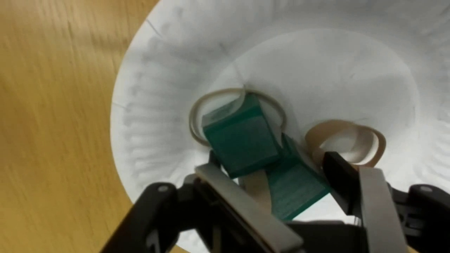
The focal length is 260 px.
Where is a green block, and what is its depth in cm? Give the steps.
Position in the image: (243, 135)
Endpoints: (227, 104), (261, 168)
Size in the image = √((261 - 227)² + (168 - 104)²) = 72 px
Actual size ≈ 4.0 cm
Depth = focal length · actual size / size in the image = 260 · 4.0 / 72 = 14.4 cm
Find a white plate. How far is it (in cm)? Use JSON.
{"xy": [347, 58], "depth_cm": 13.9}
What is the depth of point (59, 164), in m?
0.17
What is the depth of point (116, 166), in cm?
16.5
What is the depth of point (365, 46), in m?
0.14
